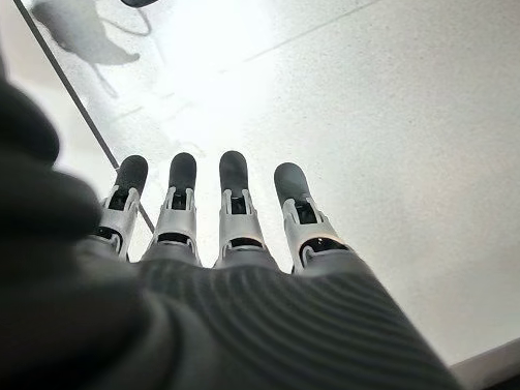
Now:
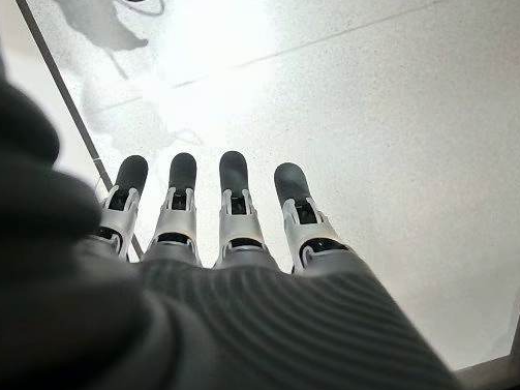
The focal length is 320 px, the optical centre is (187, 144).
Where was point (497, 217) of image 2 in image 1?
out of view
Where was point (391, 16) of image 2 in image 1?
out of view
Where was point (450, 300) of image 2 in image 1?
[490, 273]
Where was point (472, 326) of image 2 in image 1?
[515, 296]
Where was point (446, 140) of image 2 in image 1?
[468, 109]
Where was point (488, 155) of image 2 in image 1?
[513, 120]
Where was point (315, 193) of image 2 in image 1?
[338, 181]
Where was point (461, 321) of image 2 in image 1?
[503, 292]
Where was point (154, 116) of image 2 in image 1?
[169, 119]
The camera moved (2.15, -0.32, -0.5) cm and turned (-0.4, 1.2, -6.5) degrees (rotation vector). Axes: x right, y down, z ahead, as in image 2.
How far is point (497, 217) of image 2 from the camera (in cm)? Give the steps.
Match in image 1: out of view, so can't triangulate
Depth by eye ~ 74.4 cm
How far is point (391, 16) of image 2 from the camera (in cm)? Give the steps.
Match in image 1: out of view, so can't triangulate
Depth by eye ~ 58.3 cm
